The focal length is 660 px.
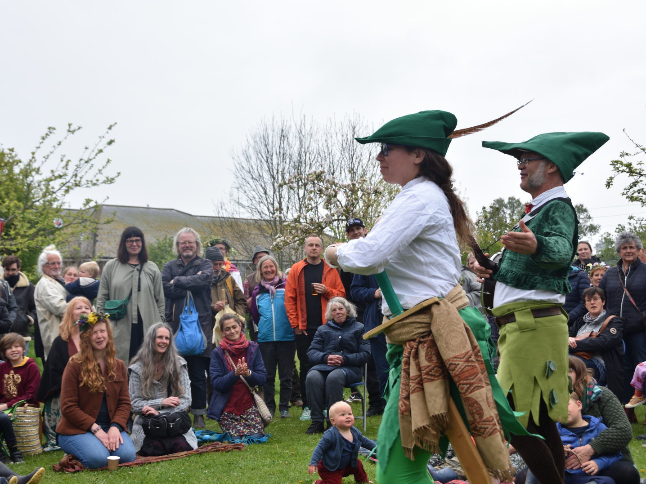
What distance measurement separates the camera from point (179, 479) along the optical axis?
5218 mm

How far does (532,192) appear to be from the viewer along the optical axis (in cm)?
347

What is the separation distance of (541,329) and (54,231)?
46.8 feet

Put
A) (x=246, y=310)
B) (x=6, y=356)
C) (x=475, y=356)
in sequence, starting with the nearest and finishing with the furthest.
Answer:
1. (x=475, y=356)
2. (x=6, y=356)
3. (x=246, y=310)

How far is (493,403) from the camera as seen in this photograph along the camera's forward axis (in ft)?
8.64

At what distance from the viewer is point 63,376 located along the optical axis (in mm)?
6096

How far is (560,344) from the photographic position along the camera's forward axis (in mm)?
3267

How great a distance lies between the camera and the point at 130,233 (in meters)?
7.47

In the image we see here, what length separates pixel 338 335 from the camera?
282 inches

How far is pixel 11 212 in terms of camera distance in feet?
46.3

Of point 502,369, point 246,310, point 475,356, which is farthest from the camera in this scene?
point 246,310

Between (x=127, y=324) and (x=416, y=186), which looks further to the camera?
(x=127, y=324)

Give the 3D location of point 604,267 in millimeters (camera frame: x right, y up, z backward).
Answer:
(3521, -320, -8338)

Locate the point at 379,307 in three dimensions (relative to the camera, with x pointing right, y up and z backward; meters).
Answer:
(0.63, -0.73, -7.42)

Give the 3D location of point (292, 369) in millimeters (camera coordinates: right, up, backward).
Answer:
(-384, -1586, -8228)

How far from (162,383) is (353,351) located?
2028 millimetres

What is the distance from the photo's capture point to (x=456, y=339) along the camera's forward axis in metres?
2.58

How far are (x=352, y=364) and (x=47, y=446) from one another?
10.5 ft

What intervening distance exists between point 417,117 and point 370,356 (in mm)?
4614

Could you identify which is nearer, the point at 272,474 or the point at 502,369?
the point at 502,369

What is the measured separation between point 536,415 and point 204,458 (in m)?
3.65

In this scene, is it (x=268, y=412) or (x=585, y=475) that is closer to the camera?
(x=585, y=475)

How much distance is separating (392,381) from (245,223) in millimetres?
24643
